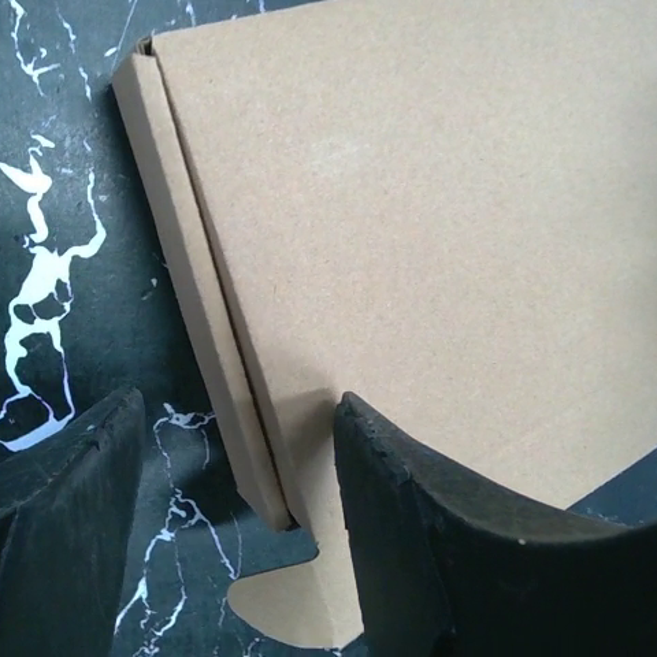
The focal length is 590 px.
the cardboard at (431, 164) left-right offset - Right 0.052 meters.
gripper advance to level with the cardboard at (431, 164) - 0.054 meters.
